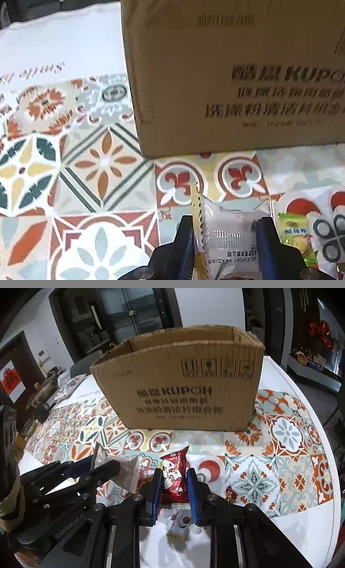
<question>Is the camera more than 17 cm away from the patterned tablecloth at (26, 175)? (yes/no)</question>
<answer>yes</answer>
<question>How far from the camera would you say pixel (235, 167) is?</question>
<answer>22.3 cm</answer>
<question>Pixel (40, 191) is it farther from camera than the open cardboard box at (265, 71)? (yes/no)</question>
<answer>yes</answer>
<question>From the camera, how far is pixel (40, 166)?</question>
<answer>23.5 cm</answer>
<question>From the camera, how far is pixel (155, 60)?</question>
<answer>15.5 cm</answer>
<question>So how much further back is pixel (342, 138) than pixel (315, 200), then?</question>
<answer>3.2 cm</answer>
